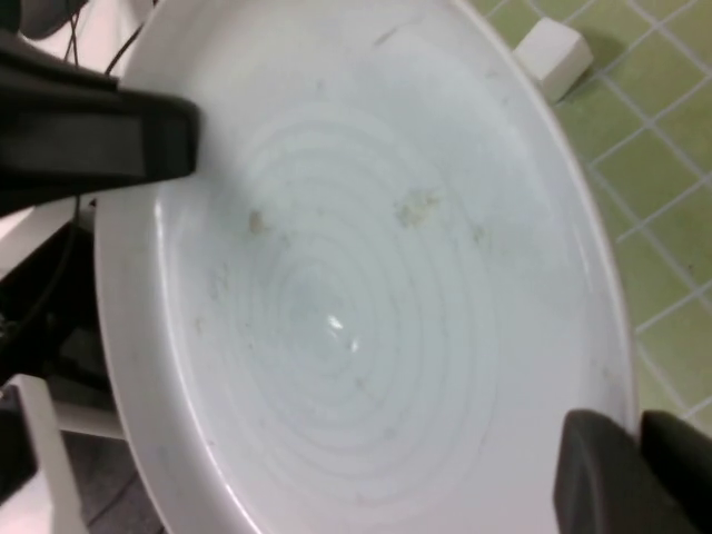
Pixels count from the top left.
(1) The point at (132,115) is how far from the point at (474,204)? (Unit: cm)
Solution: Just about 11.1 cm.
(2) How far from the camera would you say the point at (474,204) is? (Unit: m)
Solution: Maybe 0.155 m.
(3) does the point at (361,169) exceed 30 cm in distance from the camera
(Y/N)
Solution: N.
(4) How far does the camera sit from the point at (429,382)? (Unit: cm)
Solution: The camera is 17.0 cm from the point at (429,382).
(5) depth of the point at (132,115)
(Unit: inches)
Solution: 8.1 in from the camera.
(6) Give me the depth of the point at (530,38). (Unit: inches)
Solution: Around 16.0 in.
